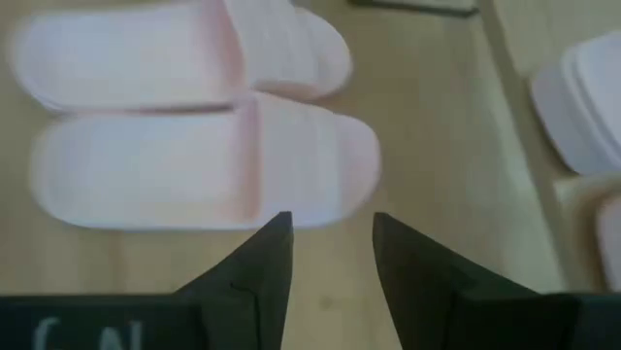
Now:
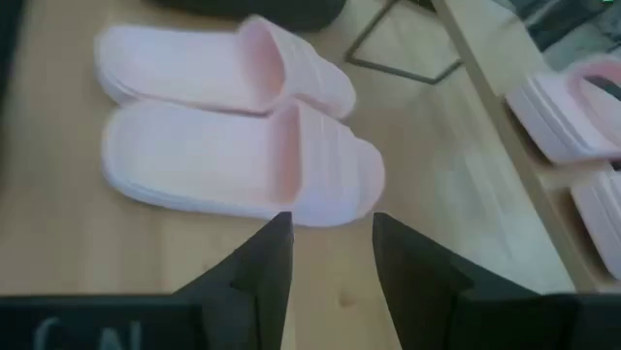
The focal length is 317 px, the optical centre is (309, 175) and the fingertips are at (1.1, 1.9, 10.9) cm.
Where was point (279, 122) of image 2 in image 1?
[244, 118]
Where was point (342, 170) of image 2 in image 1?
[317, 171]
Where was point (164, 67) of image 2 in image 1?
[100, 65]
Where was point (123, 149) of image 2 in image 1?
[57, 177]
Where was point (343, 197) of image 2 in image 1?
[324, 198]
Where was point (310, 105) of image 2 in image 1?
[275, 95]
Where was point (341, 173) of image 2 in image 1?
[317, 174]
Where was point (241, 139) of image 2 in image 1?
[200, 142]
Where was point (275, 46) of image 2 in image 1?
[230, 20]
